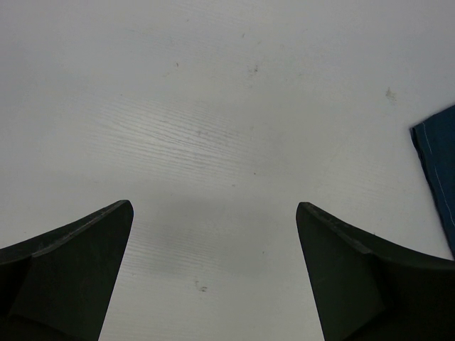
How far forward until the jaws are level with the fabric at (434, 135) (millimetres)?
206 millimetres
Is the fabric at (434, 135) on the gripper's right or left side?
right
